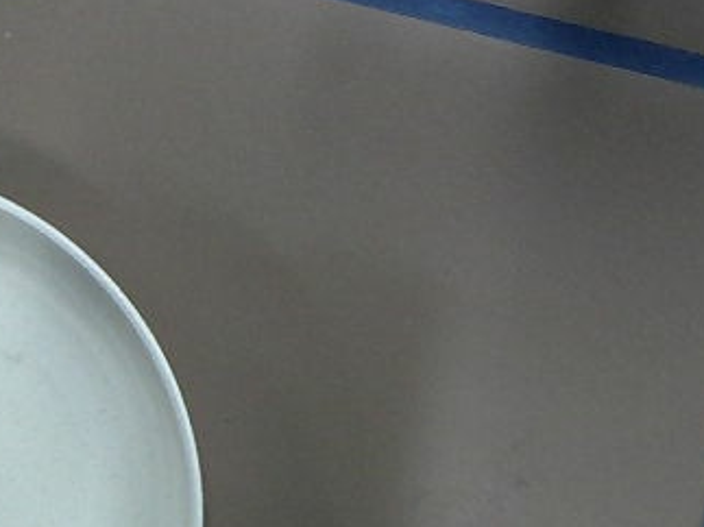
### Tell me how far into the scene the spot at (495, 173) sits, measured from the camera. (Unit: inches) Digits only.
12.2

### What's the depth to the spot at (511, 57)? (Unit: inches) Digits only.
12.1

### is the camera less than 17 inches away from the spot at (44, 35)
yes

### If you stretched a string from the spot at (77, 375) straight to the spot at (186, 382), how long would it be? (Unit: inches) Digits only.
1.3

